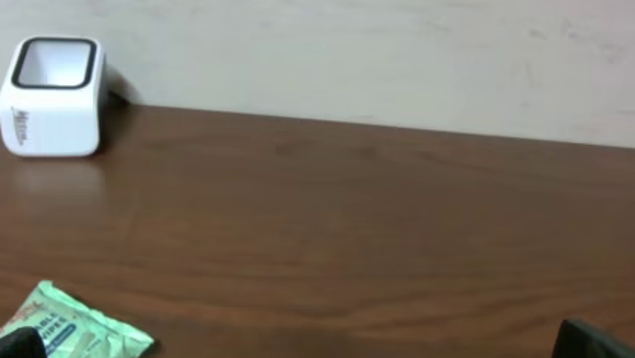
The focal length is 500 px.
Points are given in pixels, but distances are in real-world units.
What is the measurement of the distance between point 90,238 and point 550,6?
530 mm

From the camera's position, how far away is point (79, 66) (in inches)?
19.32

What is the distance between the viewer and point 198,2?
0.547 meters

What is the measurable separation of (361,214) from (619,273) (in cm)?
21.2

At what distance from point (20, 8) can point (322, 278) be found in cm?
46.7

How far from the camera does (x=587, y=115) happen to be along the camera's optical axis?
24.60 inches

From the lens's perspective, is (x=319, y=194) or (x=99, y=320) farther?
(x=319, y=194)

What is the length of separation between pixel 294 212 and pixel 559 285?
0.217m

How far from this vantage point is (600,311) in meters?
0.362

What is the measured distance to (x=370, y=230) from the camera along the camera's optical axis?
418 millimetres

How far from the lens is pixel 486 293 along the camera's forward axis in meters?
0.365

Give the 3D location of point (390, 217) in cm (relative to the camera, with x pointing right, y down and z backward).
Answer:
(6.4, 3.4, -44.0)

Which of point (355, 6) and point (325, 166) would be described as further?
point (355, 6)

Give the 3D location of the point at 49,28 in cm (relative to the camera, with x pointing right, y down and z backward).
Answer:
(-30.8, -17.3, -55.4)

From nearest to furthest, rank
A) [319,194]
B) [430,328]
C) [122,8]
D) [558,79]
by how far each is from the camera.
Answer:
[430,328] < [319,194] < [122,8] < [558,79]

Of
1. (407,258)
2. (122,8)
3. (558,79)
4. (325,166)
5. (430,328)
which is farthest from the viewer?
(558,79)

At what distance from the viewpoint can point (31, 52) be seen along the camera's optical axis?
1.591 feet

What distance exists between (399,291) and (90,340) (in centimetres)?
20.6

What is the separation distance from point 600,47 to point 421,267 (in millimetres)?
389

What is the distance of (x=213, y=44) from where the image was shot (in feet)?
1.868

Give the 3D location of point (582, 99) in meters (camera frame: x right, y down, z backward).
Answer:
(0.322, -0.096, -0.615)

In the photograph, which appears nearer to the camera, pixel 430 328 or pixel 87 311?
pixel 87 311

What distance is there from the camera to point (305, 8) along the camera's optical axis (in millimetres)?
554
